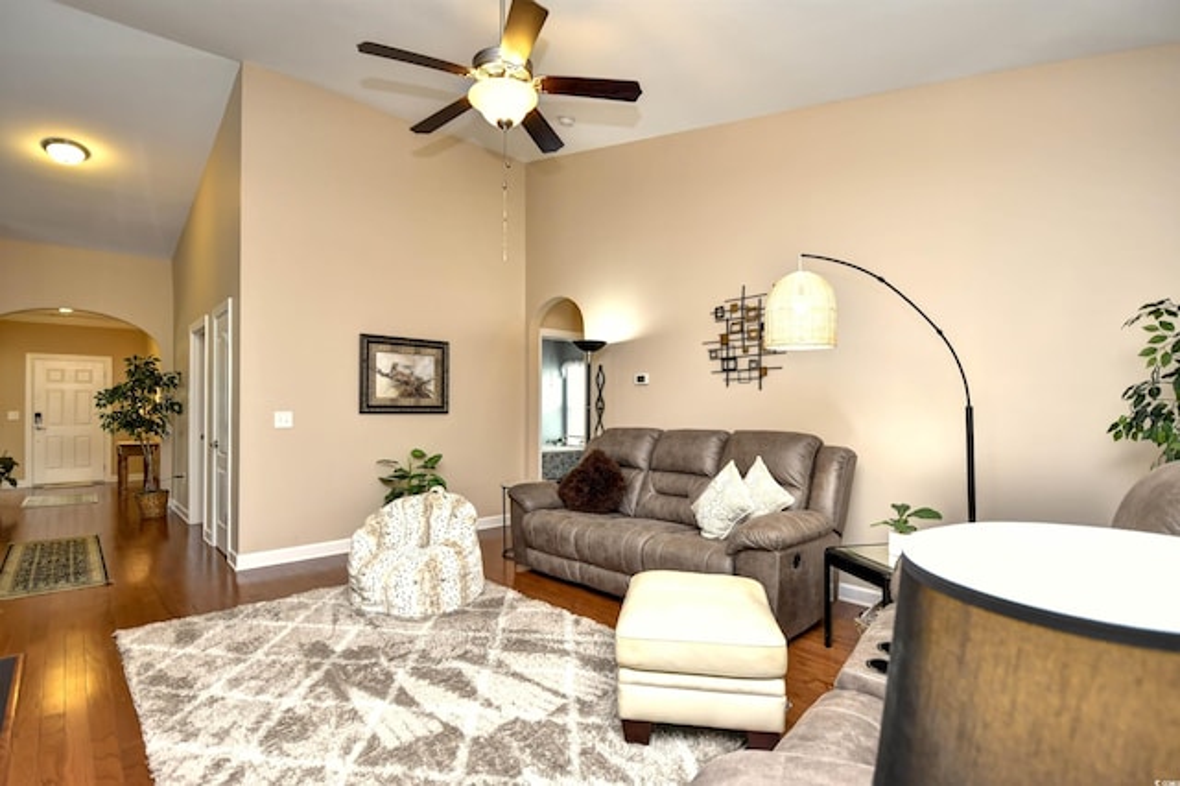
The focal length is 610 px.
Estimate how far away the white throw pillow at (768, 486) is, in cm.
356.2
